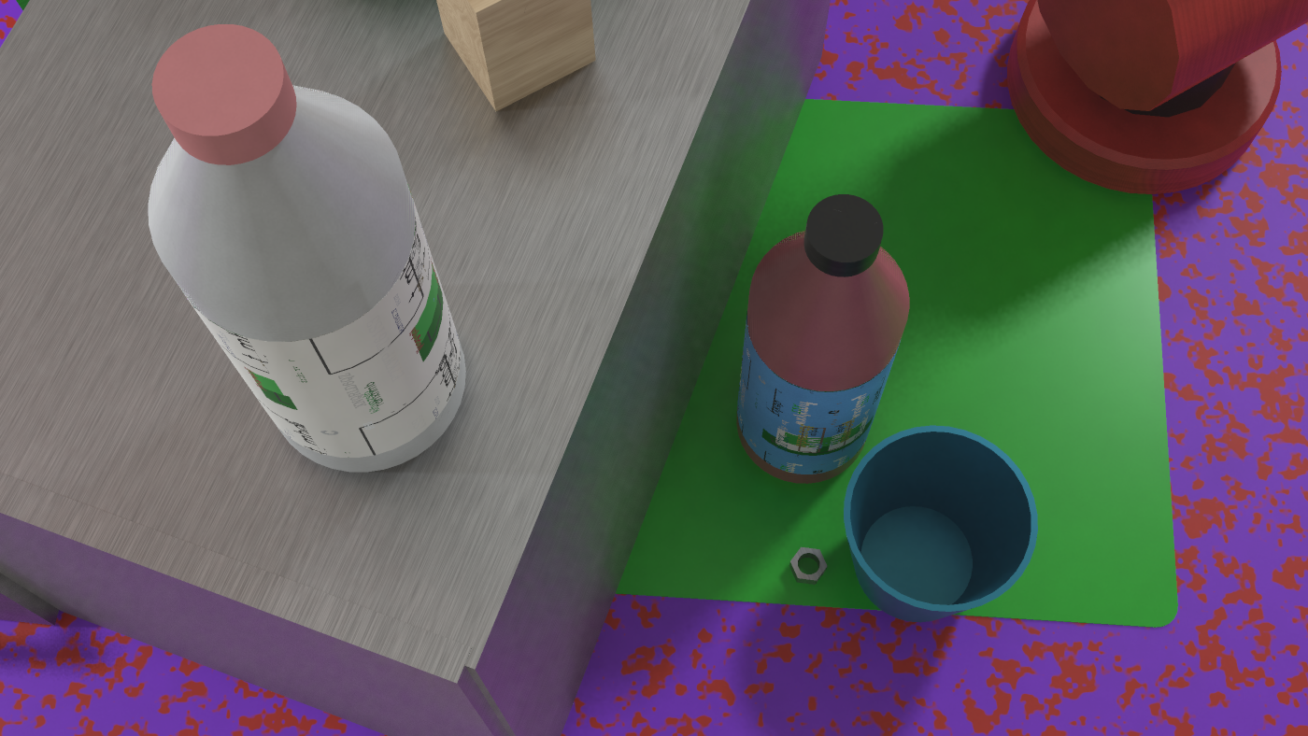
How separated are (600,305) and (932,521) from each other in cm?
30.8

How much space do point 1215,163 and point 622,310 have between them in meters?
0.44

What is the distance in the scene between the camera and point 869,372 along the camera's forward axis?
2.158 ft

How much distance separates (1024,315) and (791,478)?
0.518ft

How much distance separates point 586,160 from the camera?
1.807 ft

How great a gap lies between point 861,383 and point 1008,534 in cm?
11.8

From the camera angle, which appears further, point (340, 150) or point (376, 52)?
point (376, 52)

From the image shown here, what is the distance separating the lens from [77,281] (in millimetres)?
535

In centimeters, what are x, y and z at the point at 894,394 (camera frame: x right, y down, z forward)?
(12.6, 1.4, 80.4)

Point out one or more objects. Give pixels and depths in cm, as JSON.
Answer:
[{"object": "bottle", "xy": [819, 343], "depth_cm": 63.7}]

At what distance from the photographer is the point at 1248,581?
2.509 ft

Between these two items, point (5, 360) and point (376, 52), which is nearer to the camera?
point (5, 360)

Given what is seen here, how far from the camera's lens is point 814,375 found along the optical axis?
651 mm

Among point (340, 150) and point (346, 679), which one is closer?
point (340, 150)

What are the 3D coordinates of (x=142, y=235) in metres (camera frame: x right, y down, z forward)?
(-0.180, -0.047, 0.542)

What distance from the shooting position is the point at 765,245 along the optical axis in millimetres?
838

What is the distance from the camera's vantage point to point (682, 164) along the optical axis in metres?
0.55

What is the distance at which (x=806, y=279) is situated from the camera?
2.039ft
